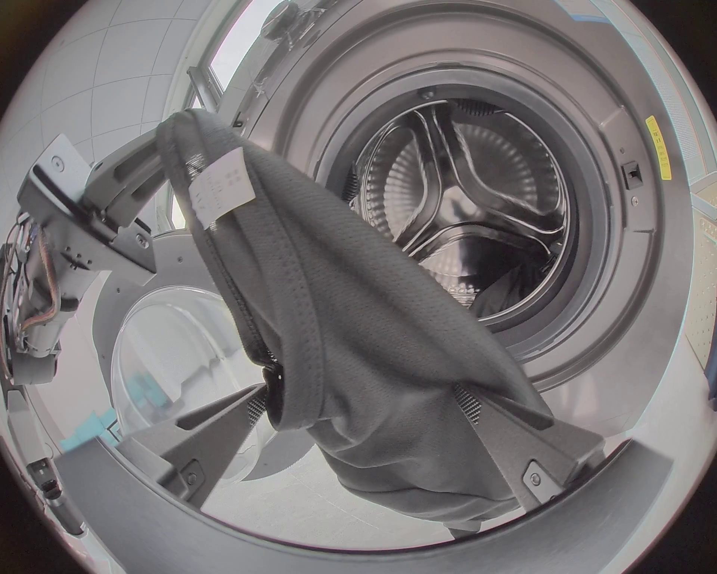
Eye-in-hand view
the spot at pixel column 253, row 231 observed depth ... 6.8 cm
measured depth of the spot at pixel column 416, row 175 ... 39.4 cm
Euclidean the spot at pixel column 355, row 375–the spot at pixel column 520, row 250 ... 47.3 cm
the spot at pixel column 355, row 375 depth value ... 8.0 cm
